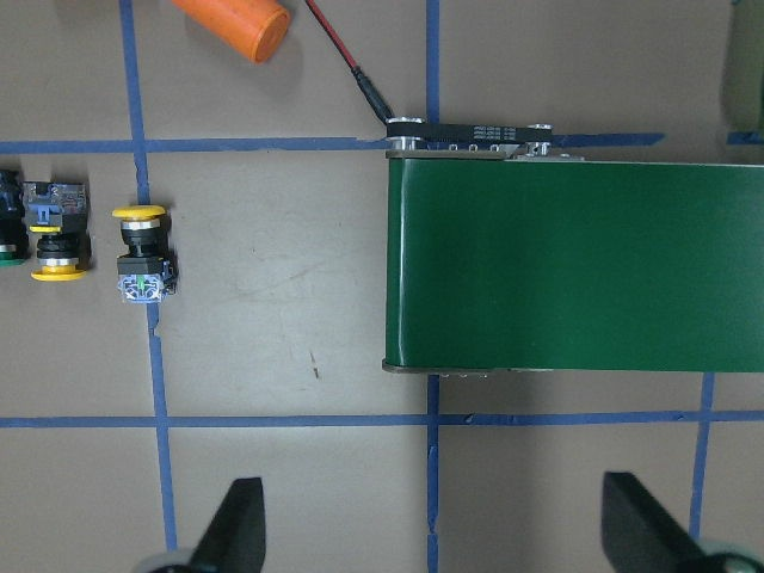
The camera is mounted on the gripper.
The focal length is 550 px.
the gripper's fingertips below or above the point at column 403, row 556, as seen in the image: above
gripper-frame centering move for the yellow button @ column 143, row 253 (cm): 20.6 to the left; 5.3 up
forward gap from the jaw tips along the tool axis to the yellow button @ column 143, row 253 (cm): 28.5
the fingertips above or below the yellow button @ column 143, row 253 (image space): below
